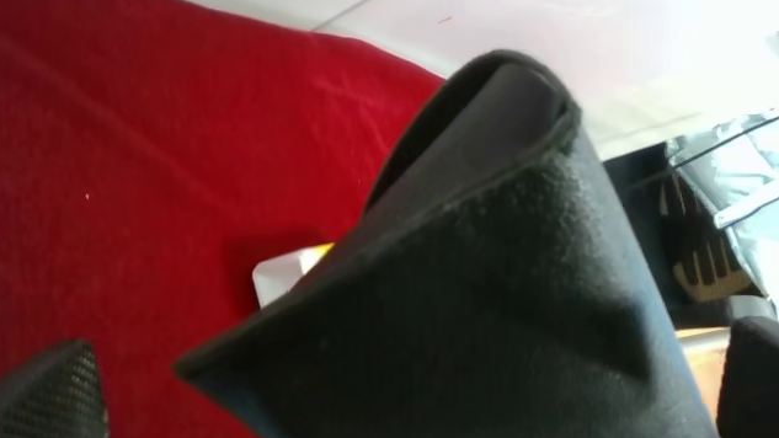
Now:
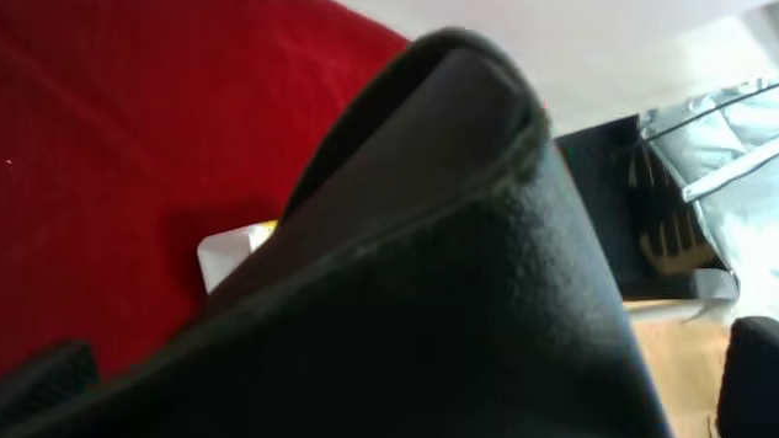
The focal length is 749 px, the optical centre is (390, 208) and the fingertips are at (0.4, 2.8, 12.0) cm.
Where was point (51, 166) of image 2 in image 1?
[122, 200]
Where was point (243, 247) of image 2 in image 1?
[294, 269]
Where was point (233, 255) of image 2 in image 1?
[284, 276]
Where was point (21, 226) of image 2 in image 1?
[99, 254]
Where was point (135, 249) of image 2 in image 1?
[198, 273]
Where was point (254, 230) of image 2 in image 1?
[303, 253]
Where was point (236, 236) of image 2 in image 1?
[287, 260]
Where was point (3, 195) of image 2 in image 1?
[82, 225]
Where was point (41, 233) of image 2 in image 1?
[116, 259]
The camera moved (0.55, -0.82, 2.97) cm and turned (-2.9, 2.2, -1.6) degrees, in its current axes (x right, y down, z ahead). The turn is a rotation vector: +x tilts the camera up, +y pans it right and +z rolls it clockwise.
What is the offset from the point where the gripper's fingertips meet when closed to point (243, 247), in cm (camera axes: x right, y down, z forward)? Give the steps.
In image 1: (294, 269)
Lens distortion: small
Without the rotation = (294, 269) rotated by (2.9, -2.2, 1.6) degrees = (264, 228)
Parallax in x = 264 − 243 = 21 px
Pixels from centre = 264 − 390 = -126 px
Depth = (focal length × move right − pixels from centre × move ahead) ÷ parallax = (749 × 0.55 − (-126) × 2.97) ÷ 21 = (411.95 − (-374.22)) ÷ 21 = 786.17 ÷ 21 = 37.4 cm
Right of the camera = (x − centre x) × depth ÷ focal length = (243 − 390) × 37.4 ÷ 749 = -7.3 cm
Down from the camera = (y − centre y) × depth ÷ focal length = (247 − 208) × 37.4 ÷ 749 = 1.9 cm
Offset = (right, down, depth) − fingertips = (-7.3, 1.9, 37.4) − (0.4, 2.8, 12.0) = (-7.7, -0.9, 25.4) cm
Between the fingers? no
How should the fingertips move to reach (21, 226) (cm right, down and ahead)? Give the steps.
In image 1: (99, 254)
Lens distortion: small
Without the rotation = (99, 254) rotated by (2.9, -2.2, 1.6) degrees = (65, 208)
Parallax in x = 65 − 21 = 44 px
Pixels from centre = 65 − 390 = -325 px
Depth = (focal length × move right − pixels from centre × move ahead) ÷ parallax = (749 × 0.55 − (-325) × 2.97) ÷ 44 = (411.95 − (-965.25)) ÷ 44 = 1377.2 ÷ 44 = 31.3 cm
Right of the camera ≈ -15.3 cm
Down from the camera ≈ 0.8 cm
Offset = (right, down, depth) − fingertips = (-15.3, 0.8, 31.3) − (0.4, 2.8, 12.0) = (-15.7, -2.0, 19.3) cm
Between the fingers? no
